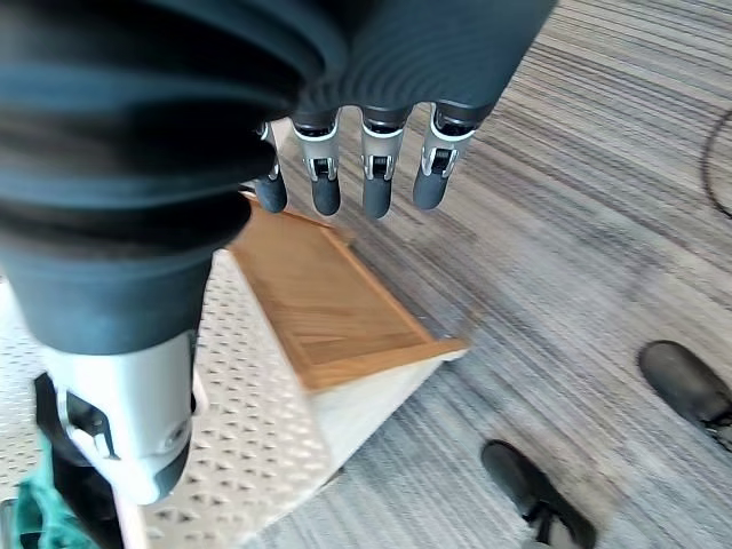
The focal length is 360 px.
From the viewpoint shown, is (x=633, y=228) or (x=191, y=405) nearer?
(x=191, y=405)

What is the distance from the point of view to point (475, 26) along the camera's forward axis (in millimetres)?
68

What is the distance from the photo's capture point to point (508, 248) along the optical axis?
0.614 meters

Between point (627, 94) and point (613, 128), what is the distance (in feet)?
0.168

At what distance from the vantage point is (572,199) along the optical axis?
1.865 ft

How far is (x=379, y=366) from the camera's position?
1.247 feet

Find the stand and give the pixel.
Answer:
(333, 302)

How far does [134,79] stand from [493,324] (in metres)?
0.643

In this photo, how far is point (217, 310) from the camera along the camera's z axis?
0.901 feet

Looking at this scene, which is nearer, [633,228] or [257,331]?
[257,331]

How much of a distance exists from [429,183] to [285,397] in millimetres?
168

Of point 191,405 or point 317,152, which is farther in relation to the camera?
point 317,152

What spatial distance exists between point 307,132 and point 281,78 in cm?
8.4

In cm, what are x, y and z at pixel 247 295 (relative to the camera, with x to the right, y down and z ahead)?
(-8.6, 0.3, 30.8)

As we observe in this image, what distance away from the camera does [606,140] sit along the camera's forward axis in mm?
547

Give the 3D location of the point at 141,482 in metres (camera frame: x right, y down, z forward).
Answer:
(-0.043, 0.040, 0.076)

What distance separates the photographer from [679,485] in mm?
477

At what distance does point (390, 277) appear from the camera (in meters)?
0.739
